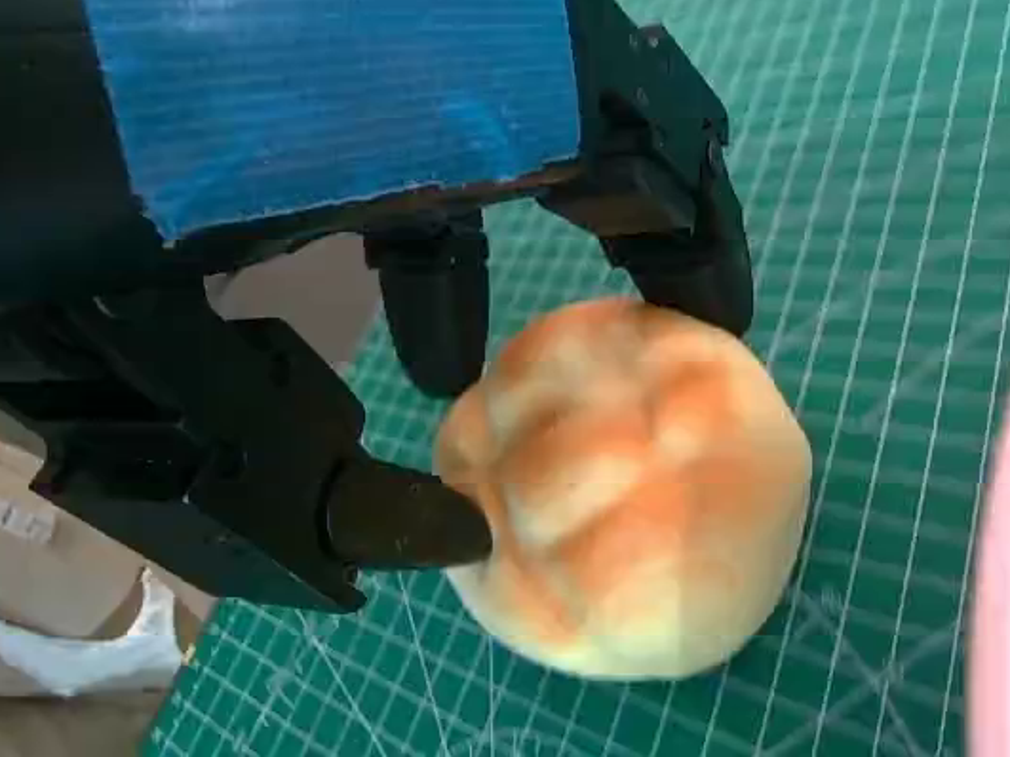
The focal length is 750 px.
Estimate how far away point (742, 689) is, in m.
0.142
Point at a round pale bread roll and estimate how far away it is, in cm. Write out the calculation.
Location: (630, 453)
Opposite edges: (438, 437), (798, 546)
Apparent size = √((798 − 438)² + (546 − 437)²) = 376 px
True size ≈ 6.5 cm
Depth = focal length × true size / apparent size = 750 × 6.5 / 376 = 13.0 cm
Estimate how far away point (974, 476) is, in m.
0.144
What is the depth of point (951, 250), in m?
0.173
